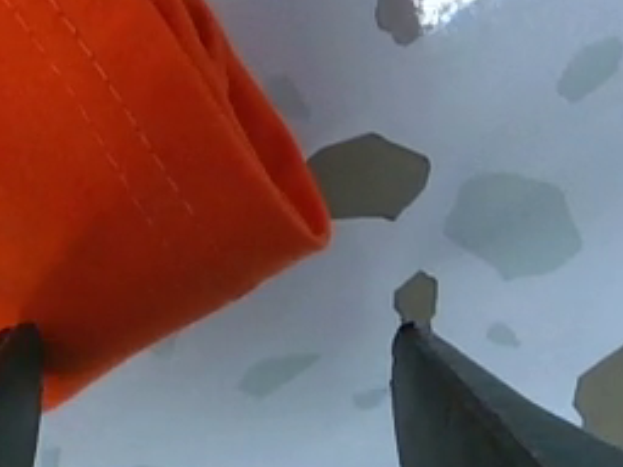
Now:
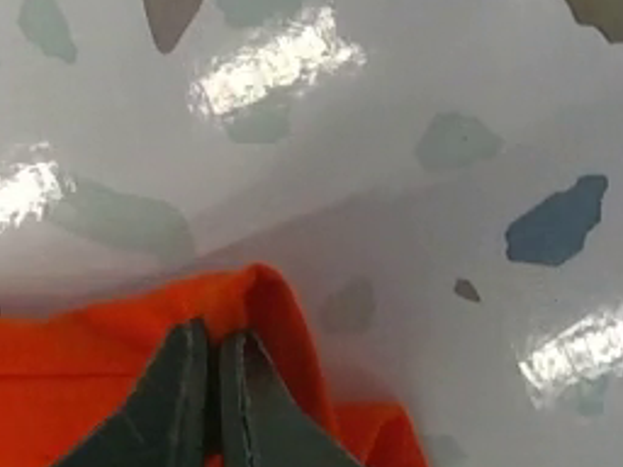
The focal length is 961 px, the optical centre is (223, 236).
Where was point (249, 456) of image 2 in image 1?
on the gripper
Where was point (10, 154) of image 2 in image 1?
out of view
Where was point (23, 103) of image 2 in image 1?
out of view
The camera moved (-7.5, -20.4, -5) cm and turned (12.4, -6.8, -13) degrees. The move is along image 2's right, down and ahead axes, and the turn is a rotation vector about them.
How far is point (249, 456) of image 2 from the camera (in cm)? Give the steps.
In image 1: it moves with the camera, so can't triangulate
Estimated depth ≈ 9.2 cm
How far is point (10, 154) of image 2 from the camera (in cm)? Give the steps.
In image 1: out of view, so can't triangulate
Estimated depth ≈ 17.6 cm
